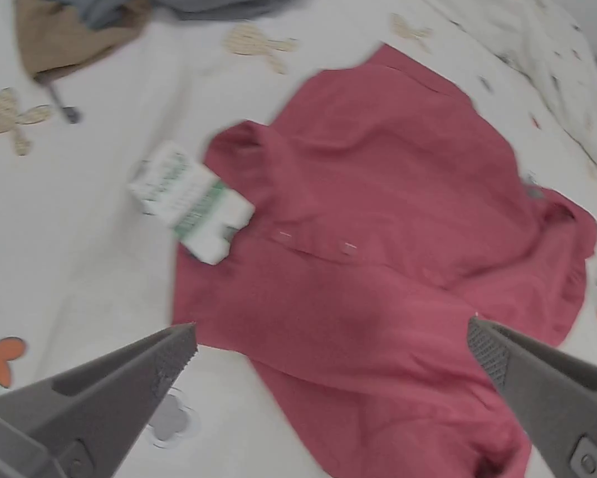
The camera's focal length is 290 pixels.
- Could you check which is nearer to the camera, the point at (208, 395) or the point at (470, 112)?
= point at (208, 395)
- i need the depth for the point at (466, 180)
[centimeters]
= 27.8
- What is the depth value of the point at (192, 108), in centimeters?
= 23.4
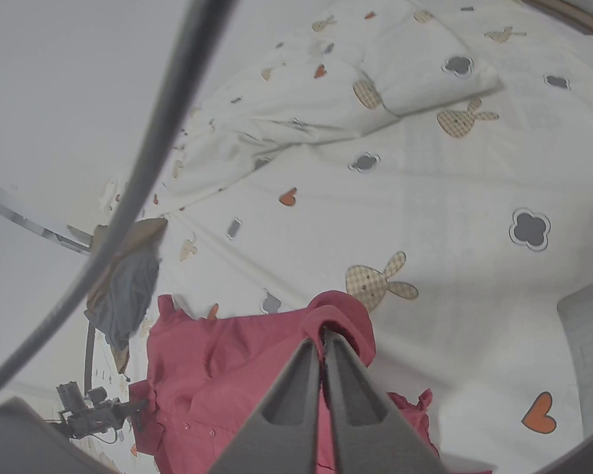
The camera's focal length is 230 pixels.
- Could you check which is nearer to the camera, the point at (276, 170) or the point at (500, 243)?
= point at (500, 243)
- i need the depth for the point at (382, 369)
[centimeters]
= 21.1
- What is the depth value of the point at (258, 121), in centimeters?
= 42.3
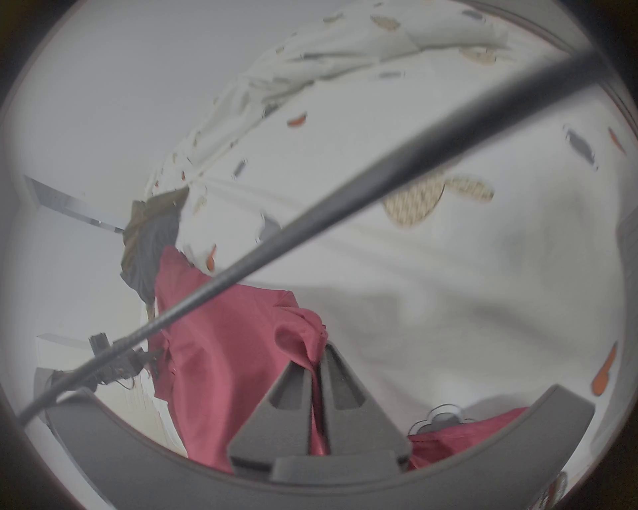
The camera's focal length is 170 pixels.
- Could you check which is nearer to the camera, the point at (419, 366) or the point at (180, 148)?
= point at (419, 366)
- i need the depth for the point at (343, 145)
[centimeters]
= 15.6
- What is the depth value of the point at (444, 207), in centimeters?
= 9.8
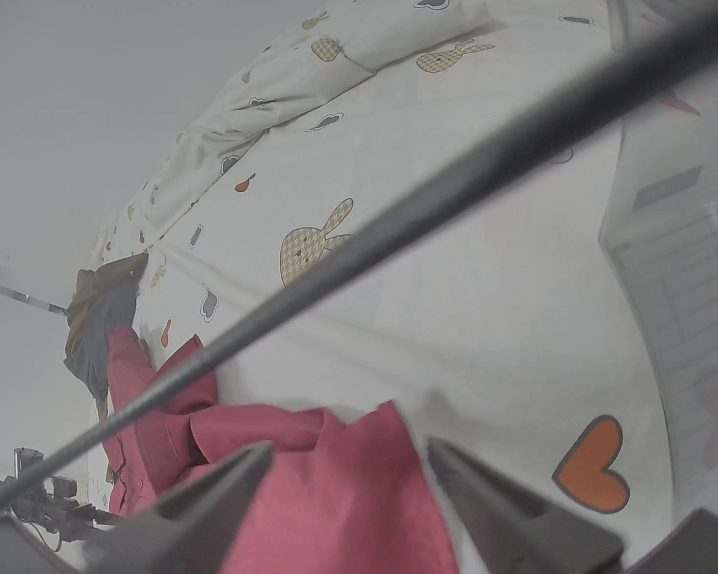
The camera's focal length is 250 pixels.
- Could you check which is nearer to the camera, the point at (361, 289) or the point at (347, 396)?
= point at (347, 396)
- i need the depth for the point at (261, 264)
[centimeters]
= 23.2
- What is the depth value of the point at (249, 221), in centimeters?
= 27.8
